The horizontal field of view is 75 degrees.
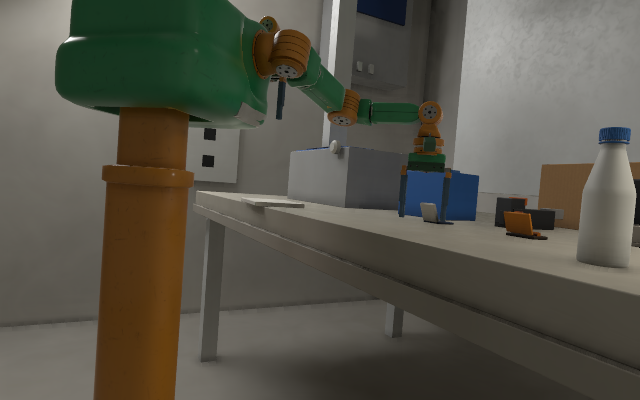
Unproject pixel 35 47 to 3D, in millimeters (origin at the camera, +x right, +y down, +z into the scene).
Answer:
(-1412, -757, 2075)

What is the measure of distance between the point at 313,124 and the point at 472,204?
1.776 metres

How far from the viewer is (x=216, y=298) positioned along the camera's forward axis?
73.79 inches

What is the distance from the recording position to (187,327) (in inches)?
89.71

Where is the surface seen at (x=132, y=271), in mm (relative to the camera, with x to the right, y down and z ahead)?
(-313, 119, 698)

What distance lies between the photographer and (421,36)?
10.426ft

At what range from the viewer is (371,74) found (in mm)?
2752

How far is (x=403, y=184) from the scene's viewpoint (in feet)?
3.161

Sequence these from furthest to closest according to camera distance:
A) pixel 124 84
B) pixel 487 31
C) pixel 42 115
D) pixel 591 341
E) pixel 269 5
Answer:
1. pixel 269 5
2. pixel 42 115
3. pixel 487 31
4. pixel 124 84
5. pixel 591 341

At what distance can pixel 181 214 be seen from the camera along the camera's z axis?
0.717 metres

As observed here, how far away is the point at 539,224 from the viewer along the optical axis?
40.20 inches

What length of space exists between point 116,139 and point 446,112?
216.3 centimetres

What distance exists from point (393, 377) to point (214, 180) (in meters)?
1.474

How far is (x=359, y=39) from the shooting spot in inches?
106.21

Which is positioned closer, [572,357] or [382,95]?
[572,357]

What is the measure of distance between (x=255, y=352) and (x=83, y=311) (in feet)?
3.278

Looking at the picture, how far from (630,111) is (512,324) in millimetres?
1297

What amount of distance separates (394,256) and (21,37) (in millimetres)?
2300

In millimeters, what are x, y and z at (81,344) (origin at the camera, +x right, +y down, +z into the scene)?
(-1117, 677, 1957)

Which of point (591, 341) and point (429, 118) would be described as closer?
point (591, 341)

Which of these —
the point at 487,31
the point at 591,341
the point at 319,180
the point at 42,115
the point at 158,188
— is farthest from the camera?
the point at 42,115

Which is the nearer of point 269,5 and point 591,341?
point 591,341

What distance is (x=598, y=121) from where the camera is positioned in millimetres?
1443
